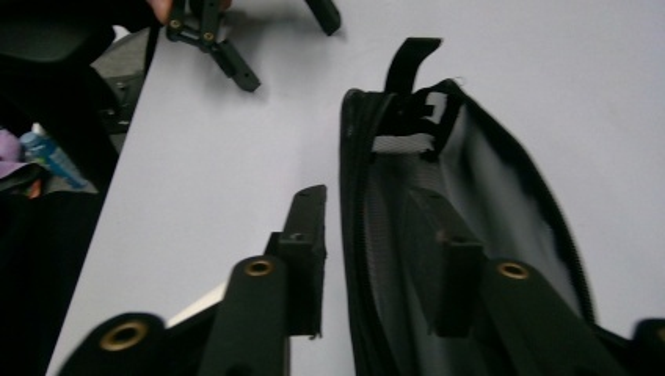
Operator: Point 66,270: how much farther than point 408,173? A rough figure will do.
Robot: roughly 6 centimeters
Operator: Order point 491,19 and point 400,80 by distance to the camera: which is closest?
Robot: point 400,80
Operator: Point 537,124 — depth? A rough figure will do.
Robot: roughly 24 centimeters
Operator: Where along the depth axis is point 496,22, counting from the camera? A rough figure will do.
Robot: roughly 31 centimeters
Operator: Is it more than 30 centimeters from the camera to point 372,220?
Robot: no
Operator: Distance, point 496,22 to point 537,124? A rough figure will do.
Robot: roughly 13 centimeters
